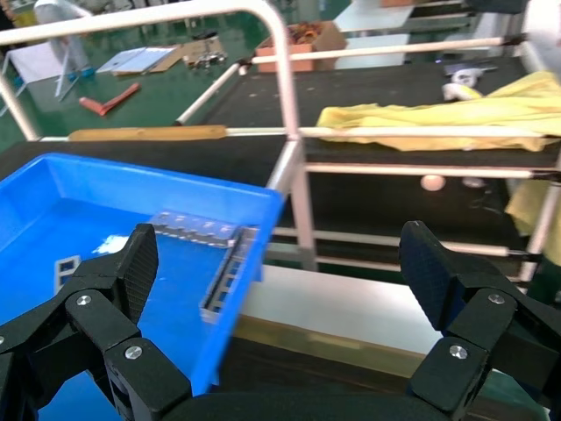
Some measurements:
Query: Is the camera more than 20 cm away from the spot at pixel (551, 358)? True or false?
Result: false
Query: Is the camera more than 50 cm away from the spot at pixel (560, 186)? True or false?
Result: true
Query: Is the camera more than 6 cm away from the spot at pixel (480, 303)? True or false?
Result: true
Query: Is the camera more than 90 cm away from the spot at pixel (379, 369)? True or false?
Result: false
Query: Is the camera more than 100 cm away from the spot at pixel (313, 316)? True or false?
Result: false
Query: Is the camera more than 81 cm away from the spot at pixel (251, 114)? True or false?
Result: true
